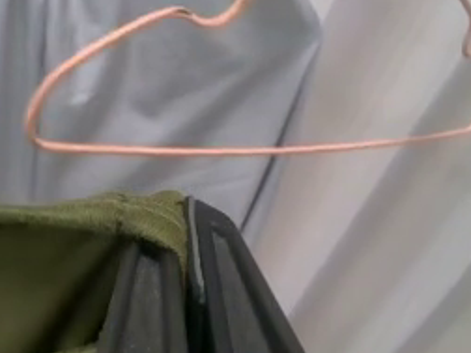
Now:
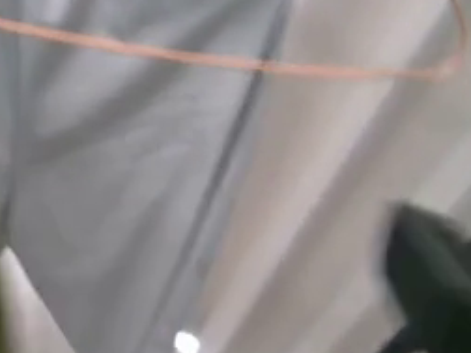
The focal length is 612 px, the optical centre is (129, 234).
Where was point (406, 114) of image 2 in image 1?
[417, 167]
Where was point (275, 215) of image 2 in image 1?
[281, 270]
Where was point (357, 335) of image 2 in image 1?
out of view
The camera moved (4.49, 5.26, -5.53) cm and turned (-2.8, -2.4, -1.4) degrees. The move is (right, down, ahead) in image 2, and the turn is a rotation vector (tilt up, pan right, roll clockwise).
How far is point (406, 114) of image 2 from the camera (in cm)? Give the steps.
In image 1: (417, 167)
Lens distortion: small
Corrected for the turn = (417, 167) rotated by (2.8, 2.4, 1.4) degrees = (453, 142)
Parallax in x = 453 - 406 = 47 px
Pixels from centre = 453 - 129 = 324 px
Depth = (focal length × move right - pixels from centre × move ahead) / parallax = (612 × 4.49 - 324 × (-5.53)) / 47 = (2747.88 - (-1791.72)) / 47 = 4539.6 / 47 = 96.6 cm
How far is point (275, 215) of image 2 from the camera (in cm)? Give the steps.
In image 1: (281, 270)
Lens distortion: small
Corrected for the turn = (281, 270) rotated by (2.8, 2.4, 1.4) degrees = (308, 244)
Parallax in x = 308 - 275 = 33 px
Pixels from centre = 308 - 129 = 179 px
Depth = (focal length × move right - pixels from centre × move ahead) / parallax = (612 × 4.49 - 179 × (-5.53)) / 33 = (2747.88 - (-989.87)) / 33 = 3737.75 / 33 = 113.3 cm
